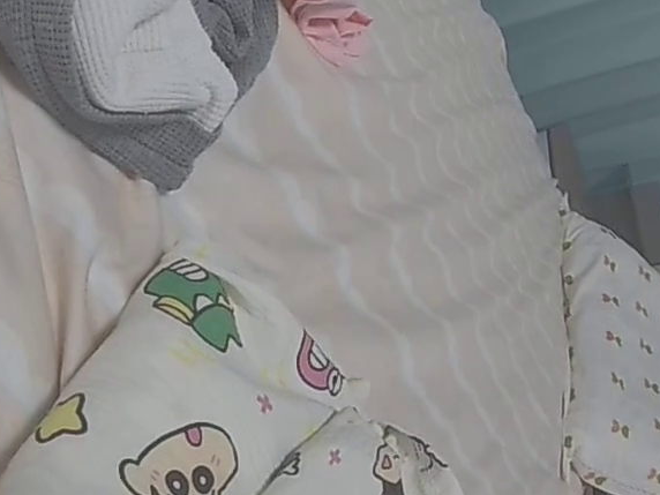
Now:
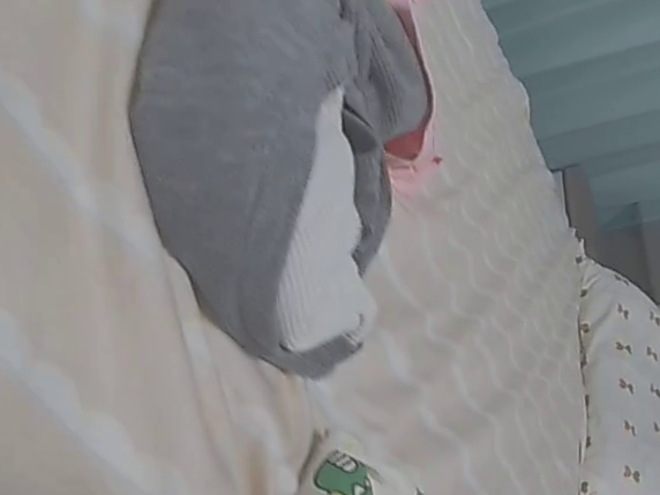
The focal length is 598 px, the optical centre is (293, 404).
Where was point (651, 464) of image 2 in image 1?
[641, 420]
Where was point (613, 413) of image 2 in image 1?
[599, 366]
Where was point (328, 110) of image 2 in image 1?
out of view
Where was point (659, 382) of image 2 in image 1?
[650, 339]
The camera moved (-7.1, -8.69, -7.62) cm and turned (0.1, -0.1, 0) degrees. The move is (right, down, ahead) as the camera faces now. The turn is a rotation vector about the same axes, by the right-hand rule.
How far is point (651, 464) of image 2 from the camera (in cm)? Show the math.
Same point in image 1: (641, 420)
Lens distortion: too large to triangulate
Depth ≈ 108.3 cm
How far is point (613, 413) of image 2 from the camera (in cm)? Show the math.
Same point in image 1: (599, 366)
Lens distortion: too large to triangulate
Depth ≈ 110.9 cm
